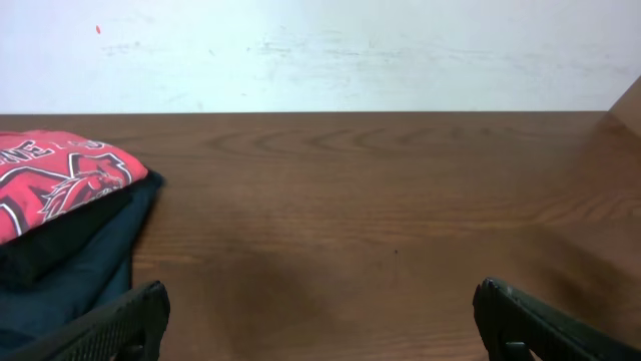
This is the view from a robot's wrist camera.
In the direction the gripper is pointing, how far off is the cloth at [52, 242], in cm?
21 centimetres
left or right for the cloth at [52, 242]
left
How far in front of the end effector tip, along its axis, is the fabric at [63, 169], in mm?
263 millimetres
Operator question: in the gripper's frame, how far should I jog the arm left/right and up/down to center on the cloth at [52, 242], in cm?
29 centimetres to the left; 14 centimetres down
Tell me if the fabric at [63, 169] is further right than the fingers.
no
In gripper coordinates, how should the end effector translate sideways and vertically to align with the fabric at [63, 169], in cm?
30 centimetres to the left; 8 centimetres down
